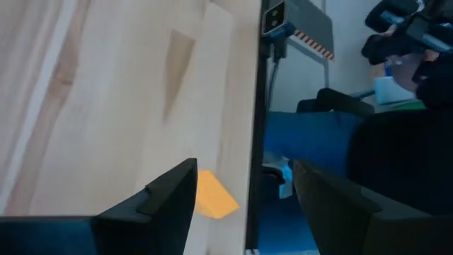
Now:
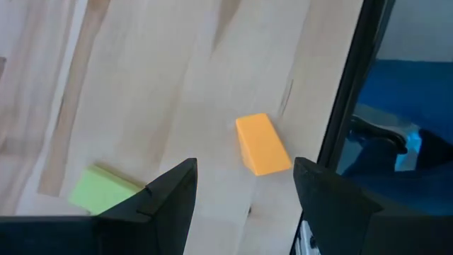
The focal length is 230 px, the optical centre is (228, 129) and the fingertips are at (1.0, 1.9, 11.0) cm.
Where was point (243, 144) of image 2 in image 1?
[199, 196]
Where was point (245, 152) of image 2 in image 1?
[200, 202]
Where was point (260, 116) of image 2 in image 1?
[207, 172]
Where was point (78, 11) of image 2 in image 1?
[36, 96]
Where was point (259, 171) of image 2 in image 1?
[217, 214]
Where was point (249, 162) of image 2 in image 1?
[206, 209]
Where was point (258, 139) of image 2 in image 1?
[210, 190]
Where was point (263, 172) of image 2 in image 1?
[221, 214]
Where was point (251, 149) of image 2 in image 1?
[207, 198]
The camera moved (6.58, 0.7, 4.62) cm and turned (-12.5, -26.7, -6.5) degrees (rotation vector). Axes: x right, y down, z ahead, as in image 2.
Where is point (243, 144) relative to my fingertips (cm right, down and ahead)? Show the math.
Match in image 1: (199, 196)
Lens distortion: small
Corrected for the turn = (199, 196) rotated by (12.5, 26.7, 6.5) degrees = (304, 148)
Disparity in x = 304 - 243 = 61 px
Pixels from centre = 304 - 228 = 76 px
Depth = (focal length * move right - pixels from centre * move ahead) / disparity = (230 * 6.58 - 76 * 4.62) / 61 = (1513.4 - 351.12) / 61 = 1162.28 / 61 = 19.1 cm
Right of the camera = (x - centre x) * depth / focal length = (243 - 228) * 19.1 / 230 = 1.2 cm
Down from the camera = (y - centre y) * depth / focal length = (144 - 129) * 19.1 / 230 = 1.2 cm
Offset = (right, down, depth) - fingertips = (1.2, 1.2, 19.1) - (1.0, 1.9, 11.0) = (0.2, -0.7, 8.1) cm
Is that point where the fingertips would close? no
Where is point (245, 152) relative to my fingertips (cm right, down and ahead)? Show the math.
Match in image 1: (200, 202)
Lens distortion: small
Corrected for the turn = (200, 202) rotated by (12.5, 26.7, 6.5) degrees = (304, 154)
Disparity in x = 304 - 245 = 59 px
Pixels from centre = 304 - 228 = 76 px
Depth = (focal length * move right - pixels from centre * move ahead) / disparity = (230 * 6.58 - 76 * 4.62) / 59 = (1513.4 - 351.12) / 59 = 1162.28 / 59 = 19.7 cm
Right of the camera = (x - centre x) * depth / focal length = (245 - 228) * 19.7 / 230 = 1.5 cm
Down from the camera = (y - centre y) * depth / focal length = (152 - 129) * 19.7 / 230 = 2.0 cm
Offset = (right, down, depth) - fingertips = (1.5, 2.0, 19.7) - (1.0, 1.9, 11.0) = (0.5, 0.1, 8.7) cm
Is that point where the fingertips would close? no
